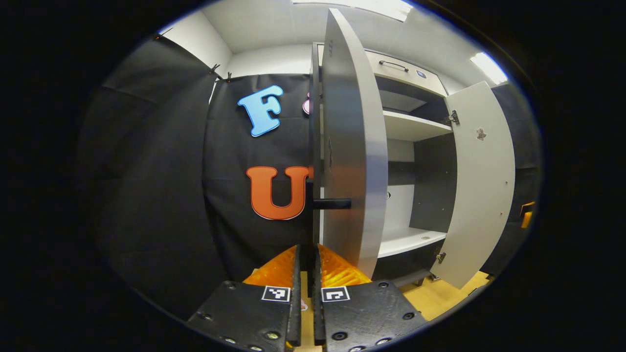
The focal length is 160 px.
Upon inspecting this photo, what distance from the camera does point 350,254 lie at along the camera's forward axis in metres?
0.103

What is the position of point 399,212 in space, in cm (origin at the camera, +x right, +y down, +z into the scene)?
(38.8, 17.7, 60.2)

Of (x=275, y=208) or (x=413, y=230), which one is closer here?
(x=413, y=230)

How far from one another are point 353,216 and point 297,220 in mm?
650

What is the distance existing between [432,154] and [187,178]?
1.032 metres

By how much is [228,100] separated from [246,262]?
1.056m

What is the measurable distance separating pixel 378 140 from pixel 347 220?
0.251 ft

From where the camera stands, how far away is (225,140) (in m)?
0.687

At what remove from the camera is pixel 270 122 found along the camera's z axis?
2.368 ft

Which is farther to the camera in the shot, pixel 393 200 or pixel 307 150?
pixel 307 150

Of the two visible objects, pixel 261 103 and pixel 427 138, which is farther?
pixel 261 103

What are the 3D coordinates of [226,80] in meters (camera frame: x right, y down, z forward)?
(-0.542, -0.696, 0.680)

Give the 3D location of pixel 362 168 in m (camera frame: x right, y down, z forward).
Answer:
(0.029, -0.006, 0.089)

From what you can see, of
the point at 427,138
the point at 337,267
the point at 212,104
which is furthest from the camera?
the point at 212,104

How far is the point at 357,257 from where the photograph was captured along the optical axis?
0.089 meters

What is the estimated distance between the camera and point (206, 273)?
1.612 feet

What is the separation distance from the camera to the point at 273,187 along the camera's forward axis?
2.345ft

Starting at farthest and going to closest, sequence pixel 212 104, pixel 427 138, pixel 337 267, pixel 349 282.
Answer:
pixel 212 104 → pixel 427 138 → pixel 337 267 → pixel 349 282

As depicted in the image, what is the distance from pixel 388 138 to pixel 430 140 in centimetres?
19.3

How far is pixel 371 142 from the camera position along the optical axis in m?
0.080

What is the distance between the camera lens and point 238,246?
0.694 meters

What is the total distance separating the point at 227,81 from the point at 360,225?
3.572ft

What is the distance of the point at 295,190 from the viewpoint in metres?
0.716
